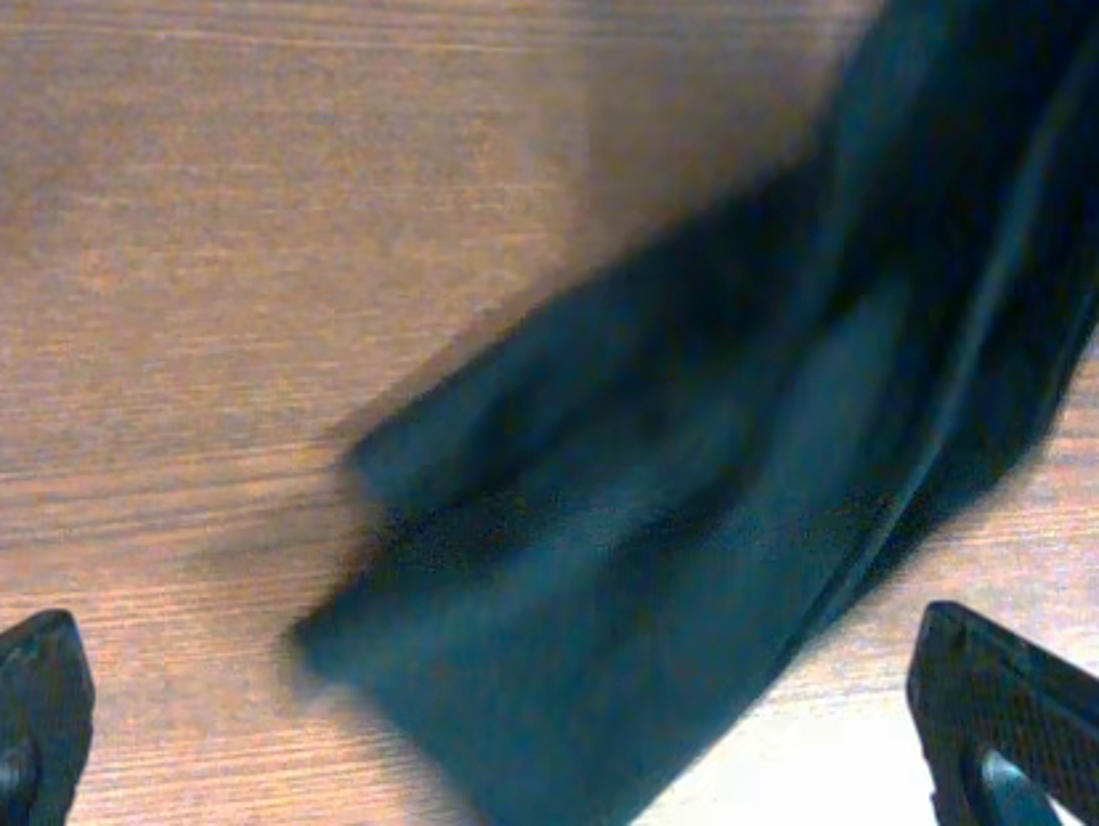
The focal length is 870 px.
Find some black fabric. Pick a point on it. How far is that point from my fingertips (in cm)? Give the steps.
Where the fingertips would meet: pixel (500, 655), depth ≈ 9.5 cm
Black fabric: pixel (691, 458), depth ≈ 27.9 cm
Forward = object depth − fingertip depth = 27.9 − 9.5 = 18.4 cm
Right of the fingertips ≈ 6.0 cm
Down from the fingertips ≈ 0.1 cm
Total distance = √(forward² + right² + down²) = √(18.4² + 6.0² + 0.1²) = 19.4 cm
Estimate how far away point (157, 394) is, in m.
0.265
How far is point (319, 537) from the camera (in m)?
0.263
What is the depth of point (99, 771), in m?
0.238
